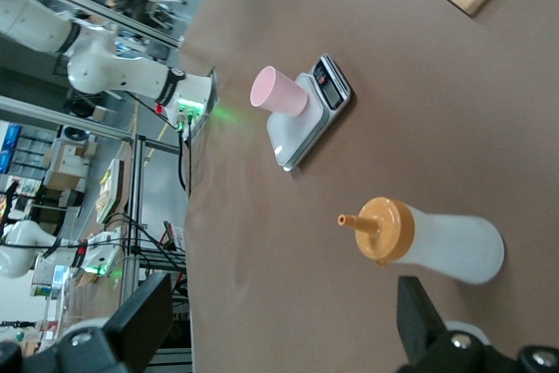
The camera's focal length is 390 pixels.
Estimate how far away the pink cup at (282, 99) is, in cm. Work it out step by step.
Real size ~ 10.1 cm
Edge pixels: (255, 80), (301, 112)
Size in the image = sqrt((301 - 255)**2 + (112 - 80)**2) = 56 px
Distance from the camera = focal length * real size / size in the image = 390 * 10.1 / 56 = 70.3 cm
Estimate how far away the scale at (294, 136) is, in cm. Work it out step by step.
Real size ~ 19.9 cm
Edge pixels: (274, 150), (339, 69)
Size in the image = sqrt((339 - 274)**2 + (150 - 69)**2) = 104 px
Distance from the camera = focal length * real size / size in the image = 390 * 19.9 / 104 = 74.6 cm
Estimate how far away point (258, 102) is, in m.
0.682
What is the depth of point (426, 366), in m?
0.092
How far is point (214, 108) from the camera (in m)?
1.199
